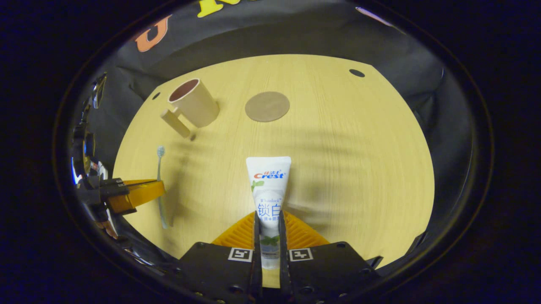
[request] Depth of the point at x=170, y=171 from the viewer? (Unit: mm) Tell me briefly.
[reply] Looking through the camera, the point at x=170, y=171 is about 232 millimetres away.
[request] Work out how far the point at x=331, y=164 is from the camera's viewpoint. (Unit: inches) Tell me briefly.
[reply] The point at x=331, y=164 is at a depth of 7.5 inches.
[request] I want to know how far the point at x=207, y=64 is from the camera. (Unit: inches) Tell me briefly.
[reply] Seen from the camera, the point at x=207, y=64 lies at a depth of 16.9 inches.
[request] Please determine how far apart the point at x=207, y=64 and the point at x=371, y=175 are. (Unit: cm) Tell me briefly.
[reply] The distance separating the point at x=207, y=64 and the point at x=371, y=175 is roughly 73.5 centimetres.
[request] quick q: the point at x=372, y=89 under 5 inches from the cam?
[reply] Nope
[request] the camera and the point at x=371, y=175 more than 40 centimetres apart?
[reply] Nope
